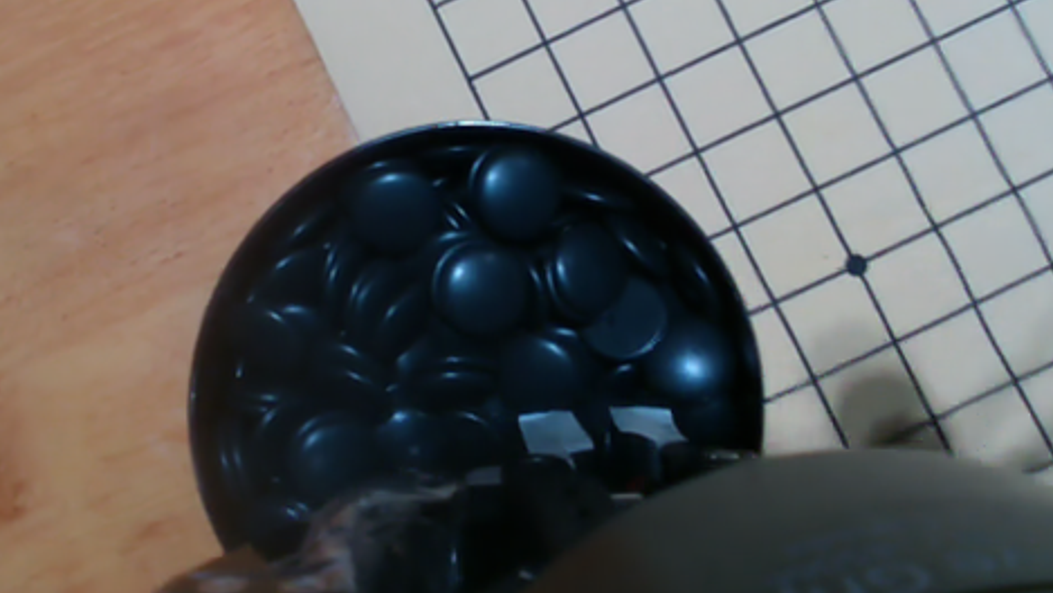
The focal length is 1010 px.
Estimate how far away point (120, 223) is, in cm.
28.2
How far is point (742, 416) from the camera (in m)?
0.23
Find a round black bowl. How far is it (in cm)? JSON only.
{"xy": [474, 284], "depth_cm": 23.5}
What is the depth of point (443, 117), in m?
0.28
